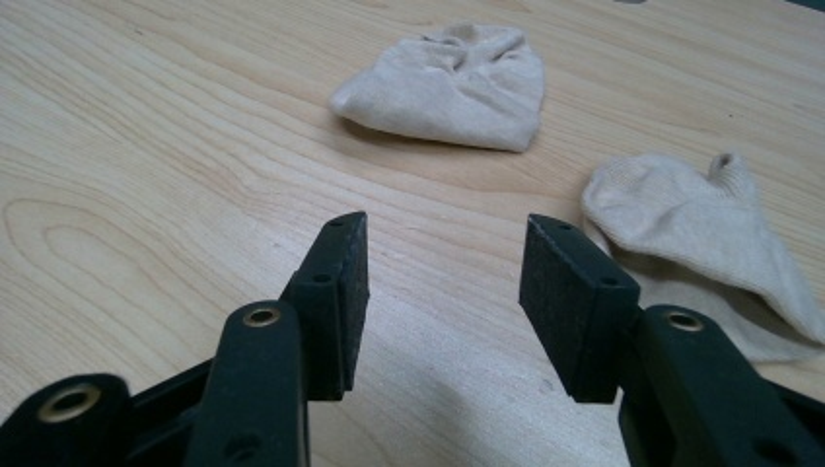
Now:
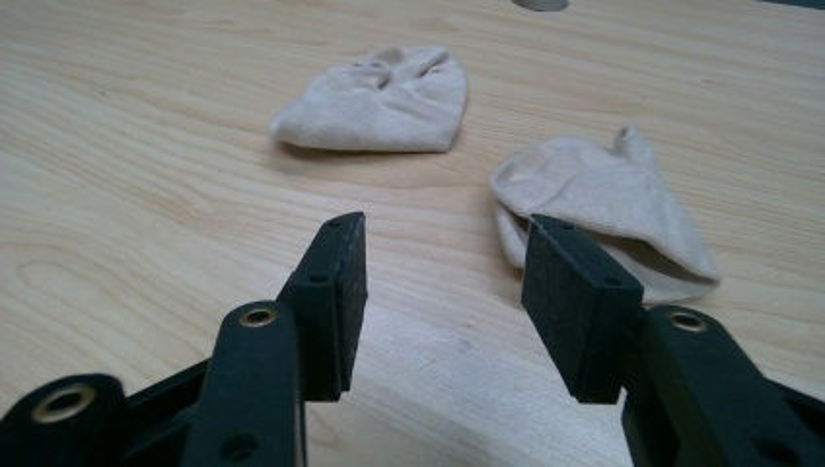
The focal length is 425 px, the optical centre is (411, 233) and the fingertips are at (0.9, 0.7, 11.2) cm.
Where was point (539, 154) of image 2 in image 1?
[630, 171]
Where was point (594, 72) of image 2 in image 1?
[678, 81]
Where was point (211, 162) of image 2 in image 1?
[261, 131]
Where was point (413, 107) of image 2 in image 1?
[493, 98]
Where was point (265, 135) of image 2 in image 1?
[323, 107]
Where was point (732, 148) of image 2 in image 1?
out of view
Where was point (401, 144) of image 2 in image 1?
[477, 139]
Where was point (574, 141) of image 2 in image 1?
[668, 161]
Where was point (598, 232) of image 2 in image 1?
[711, 279]
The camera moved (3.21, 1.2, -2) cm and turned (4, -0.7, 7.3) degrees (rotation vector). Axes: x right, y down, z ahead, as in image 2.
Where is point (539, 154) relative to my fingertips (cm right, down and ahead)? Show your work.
Match in image 1: (630, 171)
Lens distortion: small
Corrected for the turn = (630, 171) rotated by (-4, 0.7, -7.3) degrees = (627, 173)
Disparity in x = 627 - 539 = 88 px
Pixels from centre = 627 - 411 = 216 px
Depth = (focal length · move right - pixels from centre · move ahead) / disparity = (425 · 3.21 - 216 · (-2)) / 88 = (1364.25 - (-432)) / 88 = 1796.25 / 88 = 20.4 cm
Right of the camera = (x - centre x) · depth / focal length = (539 - 411) · 20.4 / 425 = 6.1 cm
Down from the camera = (y - centre y) · depth / focal length = (154 - 233) · 20.4 / 425 = -3.8 cm
Offset = (right, down, depth) - fingertips = (6.1, -3.8, 20.4) - (0.9, 0.7, 11.2) = (5.2, -4.5, 9.2) cm
Would closing now pinch that exact spot? no
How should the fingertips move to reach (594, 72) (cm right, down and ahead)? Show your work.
Match in image 1: (678, 81)
Lens distortion: small
Corrected for the turn = (678, 81) rotated by (-4, 0.7, -7.3) degrees = (659, 81)
Disparity in x = 659 - 594 = 65 px
Pixels from centre = 659 - 411 = 248 px
Depth = (focal length · move right - pixels from centre · move ahead) / disparity = (425 · 3.21 - 248 · (-2)) / 65 = (1364.25 - (-496)) / 65 = 1860.25 / 65 = 28.6 cm
Right of the camera = (x - centre x) · depth / focal length = (594 - 411) · 28.6 / 425 = 12.3 cm
Down from the camera = (y - centre y) · depth / focal length = (72 - 233) · 28.6 / 425 = -10.8 cm
Offset = (right, down, depth) - fingertips = (12.3, -10.8, 28.6) - (0.9, 0.7, 11.2) = (11.4, -11.5, 17.4) cm
Would closing now pinch that exact spot? no
